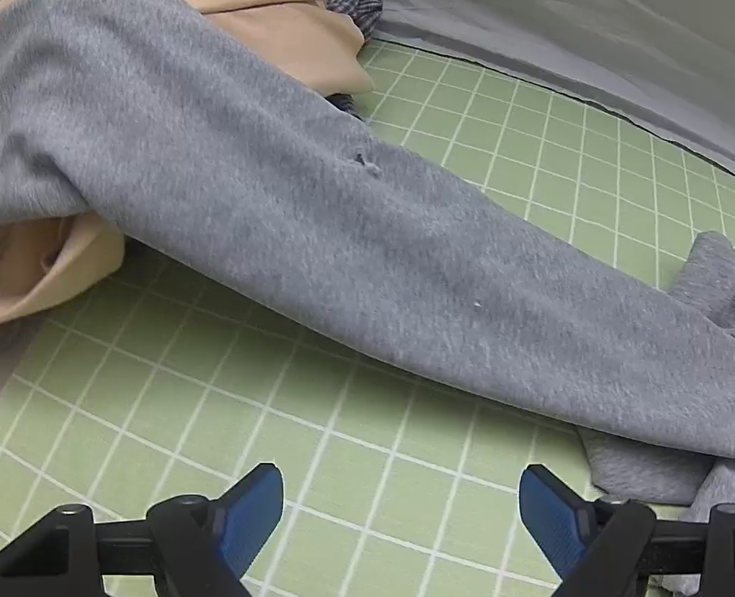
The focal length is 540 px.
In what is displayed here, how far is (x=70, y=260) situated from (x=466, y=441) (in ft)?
0.823

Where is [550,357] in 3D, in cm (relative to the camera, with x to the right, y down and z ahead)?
(10.5, 3.3, 29.7)

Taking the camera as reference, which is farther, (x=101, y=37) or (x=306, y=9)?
(x=306, y=9)

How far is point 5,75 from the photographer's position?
24.7 cm

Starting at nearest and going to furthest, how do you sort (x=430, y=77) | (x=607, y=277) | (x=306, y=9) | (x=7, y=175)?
1. (x=7, y=175)
2. (x=607, y=277)
3. (x=306, y=9)
4. (x=430, y=77)

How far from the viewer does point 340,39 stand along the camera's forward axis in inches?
16.57

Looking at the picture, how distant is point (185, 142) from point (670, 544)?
0.269 m

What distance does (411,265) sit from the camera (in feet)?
0.954

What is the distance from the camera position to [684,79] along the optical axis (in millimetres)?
476

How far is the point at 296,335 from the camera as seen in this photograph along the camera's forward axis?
1.121ft

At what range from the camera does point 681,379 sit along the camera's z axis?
29.9 cm

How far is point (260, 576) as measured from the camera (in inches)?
9.98

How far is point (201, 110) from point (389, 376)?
0.191 metres

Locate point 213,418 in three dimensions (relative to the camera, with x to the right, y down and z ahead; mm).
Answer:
(-92, 70, 306)

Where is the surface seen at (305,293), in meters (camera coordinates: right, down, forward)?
(-0.032, -0.003, 0.277)

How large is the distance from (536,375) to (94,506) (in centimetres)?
26.8

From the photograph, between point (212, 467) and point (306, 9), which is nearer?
point (212, 467)

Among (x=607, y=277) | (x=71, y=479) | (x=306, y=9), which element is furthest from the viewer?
(x=306, y=9)

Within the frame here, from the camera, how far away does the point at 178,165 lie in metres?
0.259

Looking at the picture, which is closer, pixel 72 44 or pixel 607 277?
pixel 72 44

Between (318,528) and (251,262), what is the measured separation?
0.145 meters

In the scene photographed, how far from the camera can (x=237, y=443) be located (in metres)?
0.297

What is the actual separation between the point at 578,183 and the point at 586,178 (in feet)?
0.051
